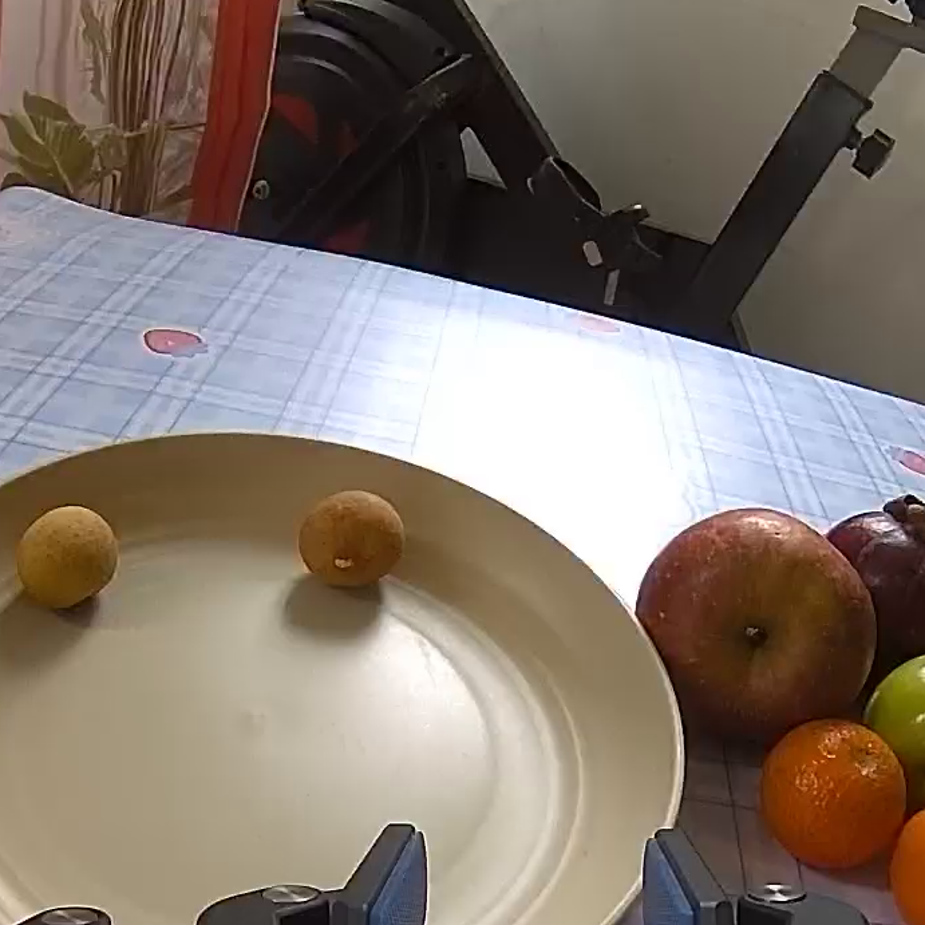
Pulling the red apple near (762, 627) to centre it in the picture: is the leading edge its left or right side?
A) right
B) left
B

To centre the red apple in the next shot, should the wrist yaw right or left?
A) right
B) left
A

